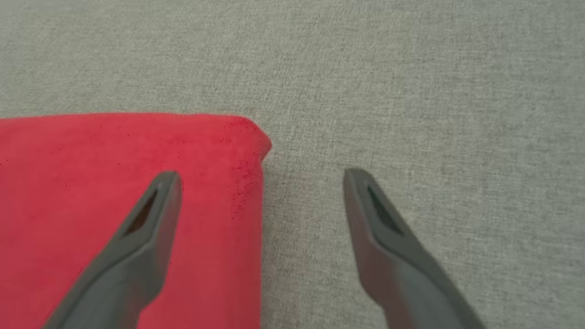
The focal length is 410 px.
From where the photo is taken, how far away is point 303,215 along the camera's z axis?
0.170m

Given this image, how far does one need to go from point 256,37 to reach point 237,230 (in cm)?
14.1

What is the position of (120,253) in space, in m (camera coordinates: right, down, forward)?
(-0.034, 0.018, 0.077)

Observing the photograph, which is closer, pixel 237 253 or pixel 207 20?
pixel 237 253

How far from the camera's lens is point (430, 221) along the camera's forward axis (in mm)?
160

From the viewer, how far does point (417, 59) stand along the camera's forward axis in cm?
20.6

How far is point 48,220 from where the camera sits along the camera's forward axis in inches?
5.85

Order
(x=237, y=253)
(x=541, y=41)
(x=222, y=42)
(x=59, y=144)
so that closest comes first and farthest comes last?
(x=237, y=253), (x=59, y=144), (x=541, y=41), (x=222, y=42)

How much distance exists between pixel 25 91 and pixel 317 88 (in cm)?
20.3

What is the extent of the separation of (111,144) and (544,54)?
0.642 ft

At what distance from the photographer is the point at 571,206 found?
15.5 centimetres

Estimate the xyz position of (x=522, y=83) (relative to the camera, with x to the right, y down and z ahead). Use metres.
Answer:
(0.100, -0.036, 0.187)

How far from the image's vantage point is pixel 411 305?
75mm

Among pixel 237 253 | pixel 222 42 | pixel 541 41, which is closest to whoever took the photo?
pixel 237 253

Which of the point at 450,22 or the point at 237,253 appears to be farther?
the point at 450,22

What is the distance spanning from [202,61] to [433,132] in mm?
135

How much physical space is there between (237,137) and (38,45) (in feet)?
0.784

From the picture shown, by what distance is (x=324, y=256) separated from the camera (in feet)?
0.525

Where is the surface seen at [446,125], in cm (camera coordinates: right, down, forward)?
(6.6, -1.7, 18.1)

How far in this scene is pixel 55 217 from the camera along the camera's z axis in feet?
0.488

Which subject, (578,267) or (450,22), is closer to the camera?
(578,267)

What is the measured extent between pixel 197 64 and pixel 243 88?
40mm

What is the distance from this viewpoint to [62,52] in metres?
0.275
